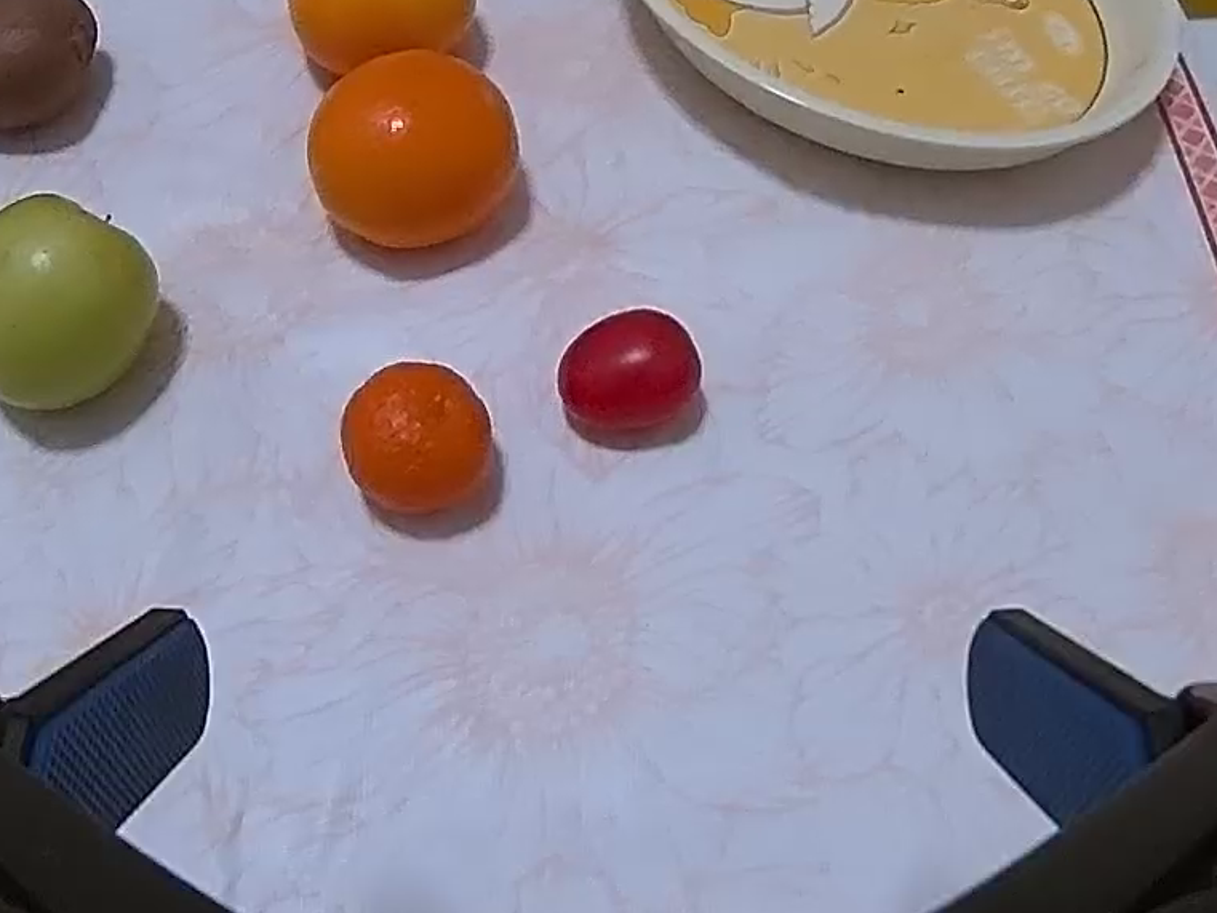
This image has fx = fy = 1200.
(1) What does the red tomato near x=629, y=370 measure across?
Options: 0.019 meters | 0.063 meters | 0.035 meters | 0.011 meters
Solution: 0.035 meters
